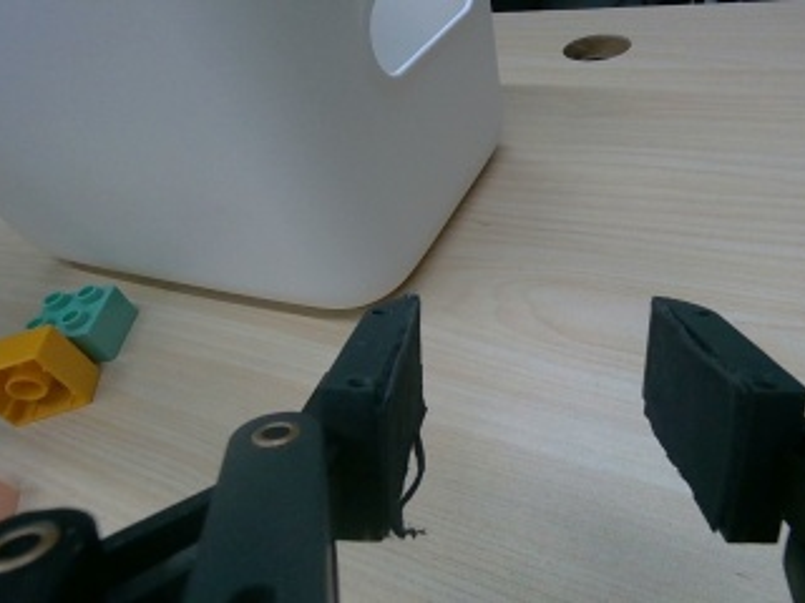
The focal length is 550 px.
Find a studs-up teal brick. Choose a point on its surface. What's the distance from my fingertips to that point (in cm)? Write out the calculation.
Where the fingertips would meet: pixel (529, 343), depth ≈ 11.2 cm
Studs-up teal brick: pixel (94, 312), depth ≈ 23.8 cm
Forward = object depth - fingertip depth = 23.8 - 11.2 = 12.6 cm
Right of the fingertips ≈ -18.1 cm
Down from the fingertips ≈ -0.4 cm
Distance = √(forward² + right² + down²) = √(12.6² + (-18.1)² + (-0.4)²) = 22.1 cm
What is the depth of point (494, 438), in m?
0.183
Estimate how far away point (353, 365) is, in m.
0.079
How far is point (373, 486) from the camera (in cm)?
7.4
